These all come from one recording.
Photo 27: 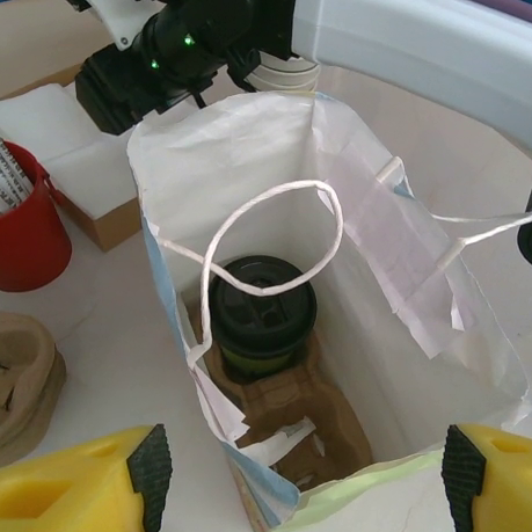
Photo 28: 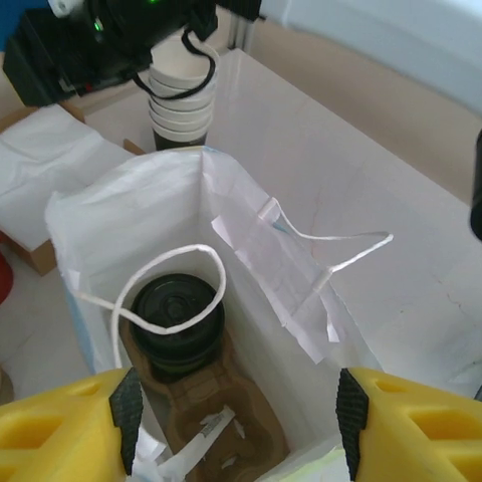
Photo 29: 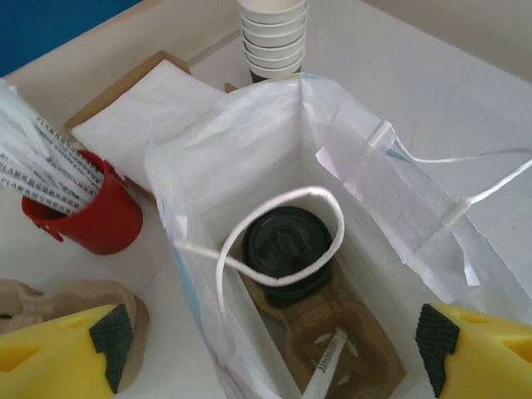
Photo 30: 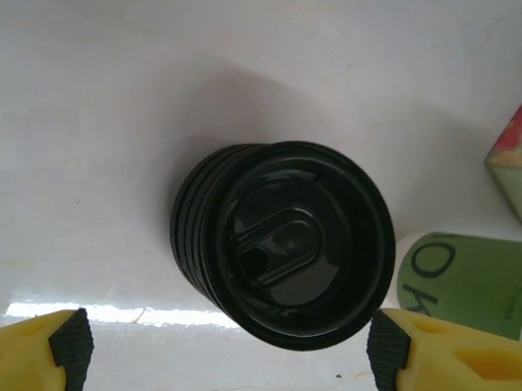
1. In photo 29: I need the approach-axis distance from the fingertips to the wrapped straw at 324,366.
Close to 99 millimeters.
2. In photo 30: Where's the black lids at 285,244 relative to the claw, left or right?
right
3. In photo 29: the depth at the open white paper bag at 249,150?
Maybe 263 millimeters.
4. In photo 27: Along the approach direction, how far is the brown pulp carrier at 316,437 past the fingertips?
It's 247 millimeters.
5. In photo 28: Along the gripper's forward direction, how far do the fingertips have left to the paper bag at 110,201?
Approximately 201 millimeters.
